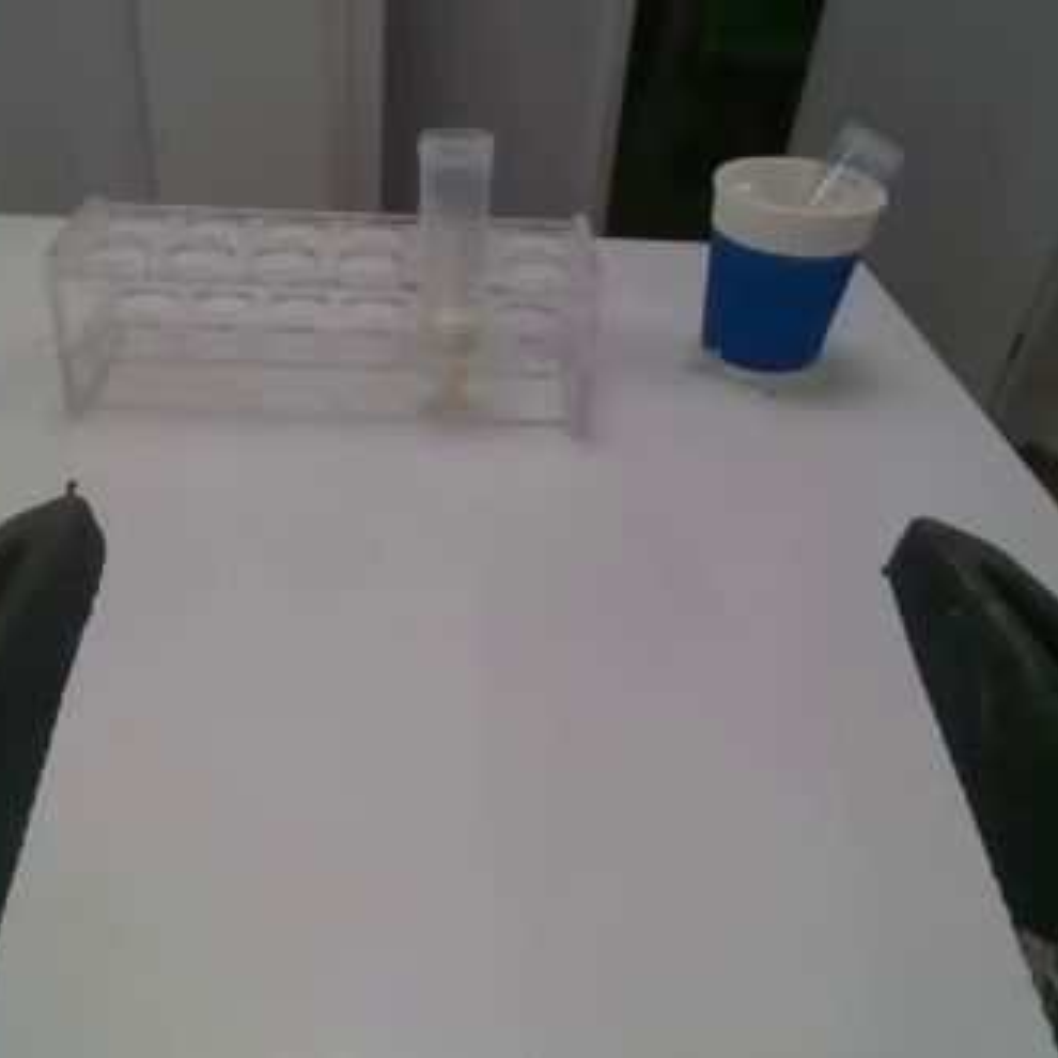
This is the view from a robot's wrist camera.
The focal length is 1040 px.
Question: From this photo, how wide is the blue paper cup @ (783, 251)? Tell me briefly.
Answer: The blue paper cup @ (783, 251): about 6.5 cm.

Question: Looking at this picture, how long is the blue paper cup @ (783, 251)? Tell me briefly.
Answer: It measures roughly 10.2 cm.

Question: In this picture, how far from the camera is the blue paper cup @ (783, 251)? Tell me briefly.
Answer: The blue paper cup @ (783, 251) sits about 47.1 cm away.

